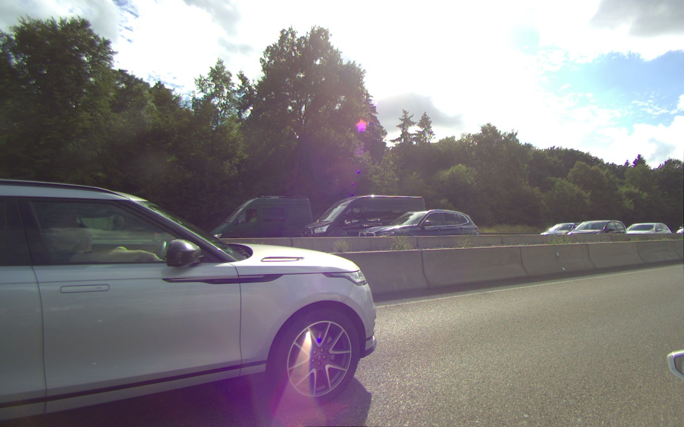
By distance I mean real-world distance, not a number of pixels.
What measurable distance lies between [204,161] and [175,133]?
704cm

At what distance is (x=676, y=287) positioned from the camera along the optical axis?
792cm

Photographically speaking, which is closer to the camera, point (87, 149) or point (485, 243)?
point (485, 243)

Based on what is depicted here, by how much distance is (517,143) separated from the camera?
79997mm

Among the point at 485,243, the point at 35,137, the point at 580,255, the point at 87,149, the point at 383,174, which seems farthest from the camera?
the point at 383,174

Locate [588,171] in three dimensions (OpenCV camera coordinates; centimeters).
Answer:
(4760, -841, 6856)

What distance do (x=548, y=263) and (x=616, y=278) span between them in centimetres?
155

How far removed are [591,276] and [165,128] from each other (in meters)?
44.1

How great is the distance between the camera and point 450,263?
808 cm

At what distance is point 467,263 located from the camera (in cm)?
838

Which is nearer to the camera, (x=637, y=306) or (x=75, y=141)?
(x=637, y=306)

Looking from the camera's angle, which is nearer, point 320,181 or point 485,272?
point 485,272

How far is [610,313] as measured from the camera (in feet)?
18.4

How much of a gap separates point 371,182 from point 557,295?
147ft

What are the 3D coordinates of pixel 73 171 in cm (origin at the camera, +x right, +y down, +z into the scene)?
(-2358, -371, 3056)

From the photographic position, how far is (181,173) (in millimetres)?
37584

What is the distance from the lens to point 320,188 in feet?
142

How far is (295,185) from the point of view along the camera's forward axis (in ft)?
138

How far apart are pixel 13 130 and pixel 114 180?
847 centimetres

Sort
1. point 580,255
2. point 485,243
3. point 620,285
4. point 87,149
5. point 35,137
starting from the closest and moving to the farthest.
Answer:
point 620,285
point 485,243
point 580,255
point 87,149
point 35,137

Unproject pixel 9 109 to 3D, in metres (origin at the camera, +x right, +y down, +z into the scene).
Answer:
(-29.47, -8.99, 30.85)

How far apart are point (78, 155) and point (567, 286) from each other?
38.7 meters

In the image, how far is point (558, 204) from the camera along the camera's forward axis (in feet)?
203
